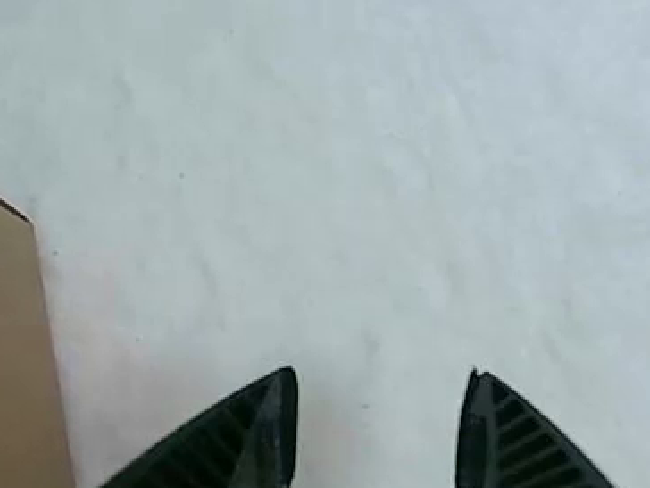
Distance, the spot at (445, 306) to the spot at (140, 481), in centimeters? Best guess: 9.4 cm.
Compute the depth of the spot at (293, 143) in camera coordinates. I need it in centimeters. Estimated at 20.5 cm.
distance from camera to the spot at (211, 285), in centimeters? Its depth is about 19.5 cm.
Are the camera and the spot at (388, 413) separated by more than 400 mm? No
